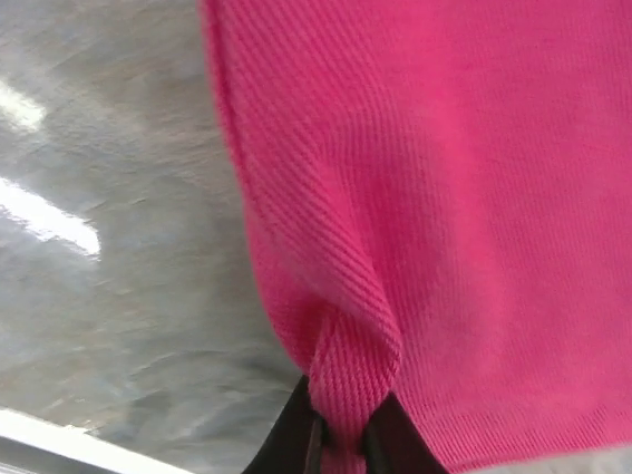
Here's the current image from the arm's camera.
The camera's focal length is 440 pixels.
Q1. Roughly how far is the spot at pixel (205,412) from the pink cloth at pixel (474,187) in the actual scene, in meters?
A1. about 0.08 metres

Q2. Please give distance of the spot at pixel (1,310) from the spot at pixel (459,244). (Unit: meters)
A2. about 0.10 metres

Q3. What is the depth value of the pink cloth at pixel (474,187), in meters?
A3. about 0.10 metres

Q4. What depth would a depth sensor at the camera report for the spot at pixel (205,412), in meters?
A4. about 0.10 metres

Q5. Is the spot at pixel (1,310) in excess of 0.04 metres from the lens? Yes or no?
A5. yes

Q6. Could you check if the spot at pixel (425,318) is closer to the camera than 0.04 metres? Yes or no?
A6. no

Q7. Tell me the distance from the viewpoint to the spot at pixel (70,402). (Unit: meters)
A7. about 0.10 metres

